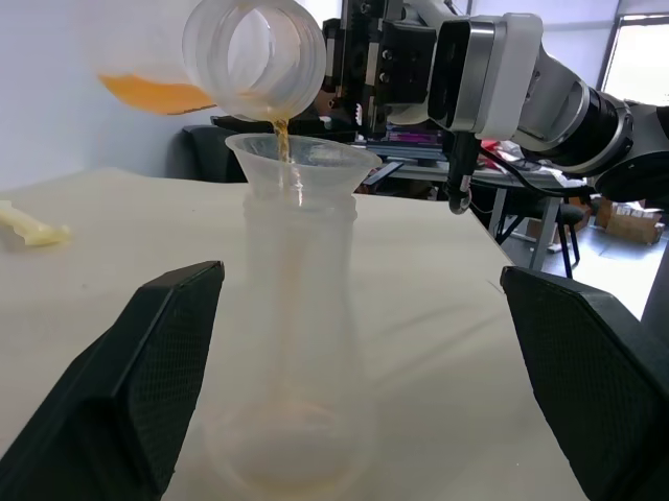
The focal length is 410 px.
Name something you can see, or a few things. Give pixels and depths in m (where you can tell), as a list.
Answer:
- pale yellow packet [26, 223]: 0.451 m
- clear funnel [301, 157]
- thin stream [280, 135]

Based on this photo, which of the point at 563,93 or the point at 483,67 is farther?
the point at 563,93

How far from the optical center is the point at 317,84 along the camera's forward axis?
17.8cm

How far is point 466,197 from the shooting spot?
0.21 metres

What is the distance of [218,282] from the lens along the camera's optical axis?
98 mm

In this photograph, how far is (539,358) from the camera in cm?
8.3

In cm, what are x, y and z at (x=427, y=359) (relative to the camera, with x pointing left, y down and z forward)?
(-6.3, 7.2, 27.7)

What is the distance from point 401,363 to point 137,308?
0.22 m

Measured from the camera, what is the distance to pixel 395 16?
0.20m

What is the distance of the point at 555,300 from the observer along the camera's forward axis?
0.08 m

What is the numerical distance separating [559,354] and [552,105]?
23.3 centimetres

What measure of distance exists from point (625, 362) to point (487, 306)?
1.047 feet

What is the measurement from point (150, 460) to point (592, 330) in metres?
0.07

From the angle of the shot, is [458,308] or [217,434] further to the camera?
[458,308]

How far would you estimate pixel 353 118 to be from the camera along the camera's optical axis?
20.9 cm

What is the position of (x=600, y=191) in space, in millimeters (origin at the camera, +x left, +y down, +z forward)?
(-204, -47, 312)

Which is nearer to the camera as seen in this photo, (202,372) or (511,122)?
(202,372)

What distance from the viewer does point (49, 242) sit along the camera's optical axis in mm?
426
